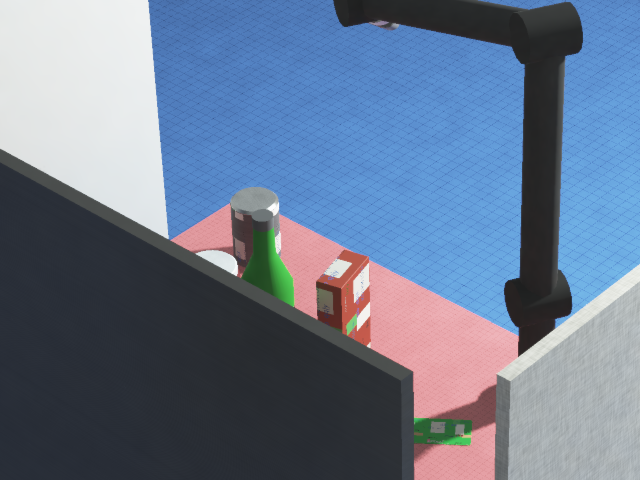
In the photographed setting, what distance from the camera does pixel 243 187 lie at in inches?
195.14

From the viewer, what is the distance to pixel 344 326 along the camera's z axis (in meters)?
3.143

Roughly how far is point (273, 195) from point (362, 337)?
307 mm

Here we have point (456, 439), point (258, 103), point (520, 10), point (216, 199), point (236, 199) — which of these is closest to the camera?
point (520, 10)

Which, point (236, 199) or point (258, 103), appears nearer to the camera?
point (236, 199)

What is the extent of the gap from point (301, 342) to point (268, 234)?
2.077 ft

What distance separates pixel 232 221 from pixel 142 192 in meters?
0.367

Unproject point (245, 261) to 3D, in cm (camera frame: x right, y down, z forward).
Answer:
(-11.5, 3.3, 341.9)

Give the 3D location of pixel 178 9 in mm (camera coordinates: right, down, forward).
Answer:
(-358, -583, 5613)

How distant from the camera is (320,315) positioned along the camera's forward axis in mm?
3146

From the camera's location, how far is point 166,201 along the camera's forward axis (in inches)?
193.74

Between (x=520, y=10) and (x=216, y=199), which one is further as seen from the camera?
(x=216, y=199)

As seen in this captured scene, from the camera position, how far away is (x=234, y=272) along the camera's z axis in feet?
10.531

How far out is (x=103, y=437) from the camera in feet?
9.196

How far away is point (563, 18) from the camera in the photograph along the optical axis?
110.16 inches

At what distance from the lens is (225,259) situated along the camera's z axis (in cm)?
323.3

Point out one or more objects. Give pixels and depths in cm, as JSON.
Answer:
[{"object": "box", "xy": [346, 296], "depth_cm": 312.2}]

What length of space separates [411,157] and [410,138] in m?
0.079
